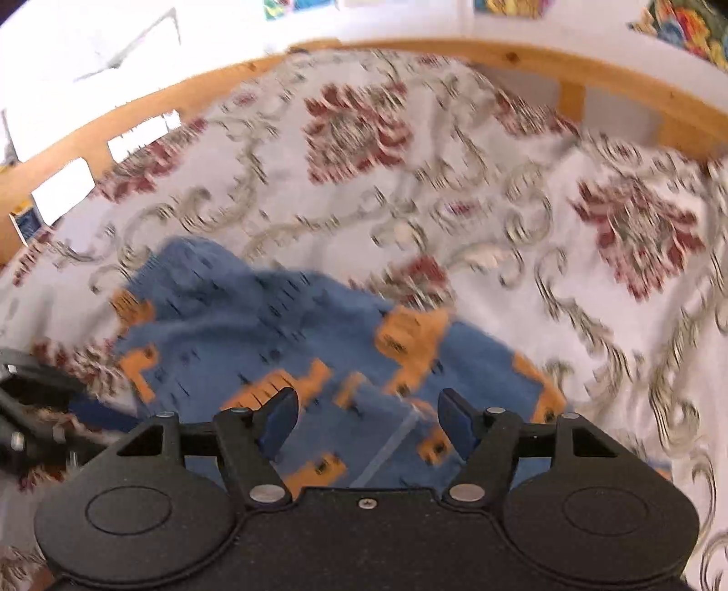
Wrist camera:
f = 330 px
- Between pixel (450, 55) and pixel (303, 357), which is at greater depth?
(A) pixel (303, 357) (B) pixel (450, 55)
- B
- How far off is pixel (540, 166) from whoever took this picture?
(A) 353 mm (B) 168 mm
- A
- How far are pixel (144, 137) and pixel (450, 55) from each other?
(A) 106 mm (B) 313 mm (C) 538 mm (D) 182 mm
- C
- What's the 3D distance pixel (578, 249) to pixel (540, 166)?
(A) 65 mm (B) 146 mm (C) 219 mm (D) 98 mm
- B
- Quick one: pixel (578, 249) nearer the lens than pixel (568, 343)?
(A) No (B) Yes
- A
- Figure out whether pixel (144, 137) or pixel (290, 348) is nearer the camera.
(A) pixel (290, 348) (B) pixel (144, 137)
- A
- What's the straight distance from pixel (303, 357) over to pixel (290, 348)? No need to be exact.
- 14 mm
